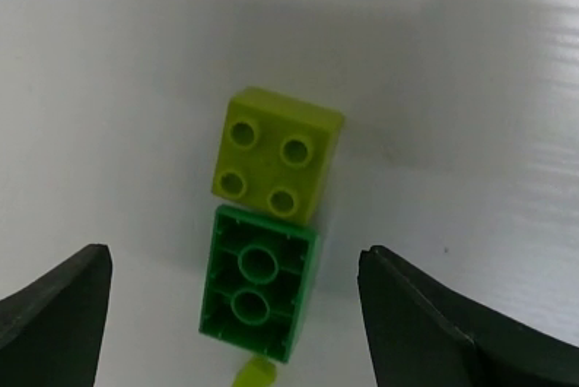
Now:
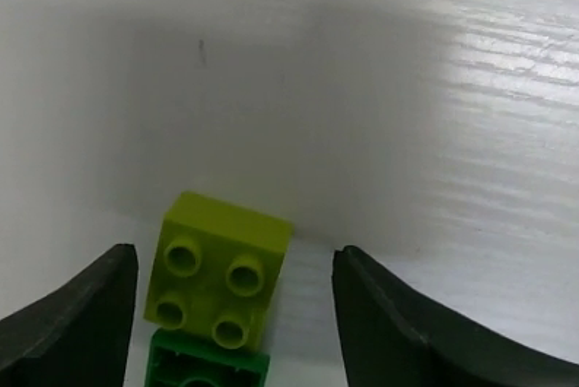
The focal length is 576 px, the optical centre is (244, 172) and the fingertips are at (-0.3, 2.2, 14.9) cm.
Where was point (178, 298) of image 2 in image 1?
[239, 169]
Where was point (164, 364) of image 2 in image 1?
[226, 232]
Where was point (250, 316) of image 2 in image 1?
[301, 186]
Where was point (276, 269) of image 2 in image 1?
[325, 144]
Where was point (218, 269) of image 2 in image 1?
[274, 142]
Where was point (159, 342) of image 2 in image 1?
[223, 210]
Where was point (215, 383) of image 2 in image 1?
[270, 251]
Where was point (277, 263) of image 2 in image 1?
[326, 139]
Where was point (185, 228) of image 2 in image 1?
[247, 109]
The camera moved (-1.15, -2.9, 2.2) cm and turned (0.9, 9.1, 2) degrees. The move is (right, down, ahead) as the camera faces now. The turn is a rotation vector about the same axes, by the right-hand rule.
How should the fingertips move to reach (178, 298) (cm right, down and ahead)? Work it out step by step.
Match in image 1: (239, 169)
Lens distortion: small
Without the rotation = (239, 169) rotated by (-0.9, -9.1, -2) degrees = (147, 180)
Shift in y = 180 - 298 = -118 px
Pixels from centre = 180 - 172 = 8 px
Depth = (focal length · move down - pixels from centre · move ahead) / shift = (576 · (-2.9) - 8 · 2.2) / (-118) = (-1670.4 - 17.6) / (-118) = -1688 / (-118) = 14.3 cm
Right of the camera = (x - centre x) · depth / focal length = (178 - 244) · 14.3 / 576 = -1.6 cm
Down from the camera = (y - centre y) · depth / focal length = (298 - 172) · 14.3 / 576 = 3.1 cm
Offset = (right, down, depth) - fingertips = (-1.6, 3.1, 14.3) - (-0.3, 2.2, 14.9) = (-1.3, 0.9, -0.6) cm
Would the fingertips close on that exact spot? yes
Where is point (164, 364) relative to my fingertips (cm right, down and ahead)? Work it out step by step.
Match in image 1: (226, 232)
Lens distortion: small
Without the rotation = (226, 232) rotated by (-0.9, -9.1, -2) degrees = (135, 245)
Shift in y = 245 - 364 = -119 px
Pixels from centre = 245 - 172 = 73 px
Depth = (focal length · move down - pixels from centre · move ahead) / shift = (576 · (-2.9) - 73 · 2.2) / (-119) = (-1670.4 - 160.6) / (-119) = -1831 / (-119) = 15.4 cm
Right of the camera = (x - centre x) · depth / focal length = (164 - 244) · 15.4 / 576 = -2.1 cm
Down from the camera = (y - centre y) · depth / focal length = (364 - 172) · 15.4 / 576 = 5.1 cm
Offset = (right, down, depth) - fingertips = (-2.1, 5.1, 15.4) - (-0.3, 2.2, 14.9) = (-1.8, 2.9, 0.5) cm
Would the fingertips close on that exact spot? no
